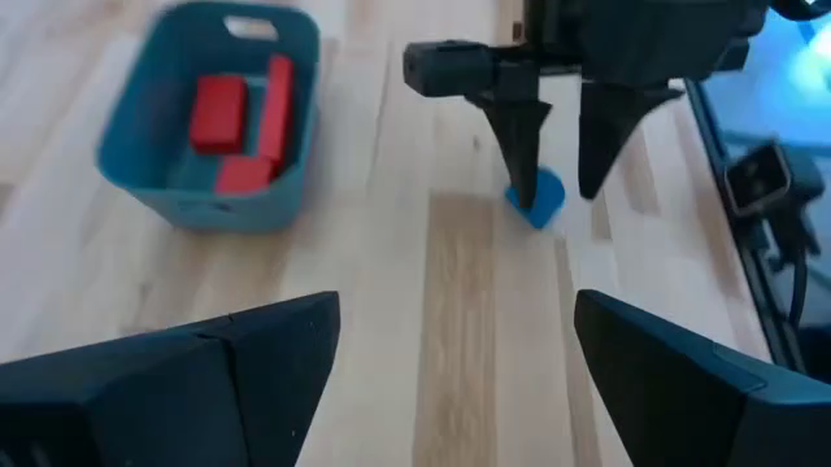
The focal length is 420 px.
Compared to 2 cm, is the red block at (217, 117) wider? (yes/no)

yes

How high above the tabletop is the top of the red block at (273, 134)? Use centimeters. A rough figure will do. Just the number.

3

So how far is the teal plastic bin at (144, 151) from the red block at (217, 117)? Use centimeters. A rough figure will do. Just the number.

5

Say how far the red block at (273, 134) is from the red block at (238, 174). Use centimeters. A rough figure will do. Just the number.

4

